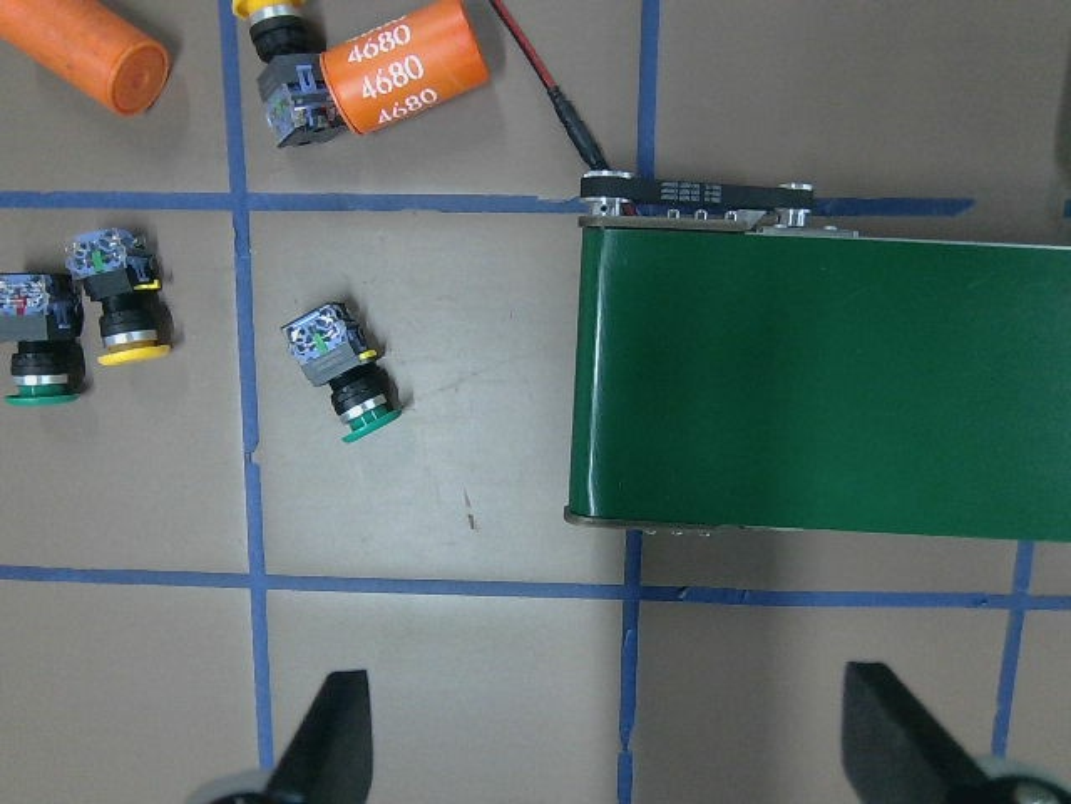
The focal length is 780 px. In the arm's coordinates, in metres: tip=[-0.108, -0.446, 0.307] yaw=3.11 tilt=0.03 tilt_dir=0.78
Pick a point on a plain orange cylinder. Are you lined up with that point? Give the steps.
Plain orange cylinder: pixel (72, 37)
Going straight down, the gripper lands at: (578, 450)
Error right in the picture ≈ -0.263 m
Error up in the picture ≈ 0.220 m
Picture right, in the arm's axes = (cos(yaw), sin(yaw)) = (cos(3.11), sin(3.11)) = (-1.000, 0.032)
Picture up, in the arm's axes = (-sin(yaw), cos(yaw)) = (-0.032, -1.000)
Move = error right * picture right + error up * picture up = -0.263 * (-1.000, 0.032) + 0.220 * (-0.032, -1.000) = (0.256, -0.228) m
Goal = tip + move = (-0.108, -0.446) + (0.256, -0.228) = (0.148, -0.674) m
Length of the move = sqrt(0.256^2 + (-0.228)^2) = 0.343 m
Lined up (within 0.02 m)? 0.343 >= 0.02, so no
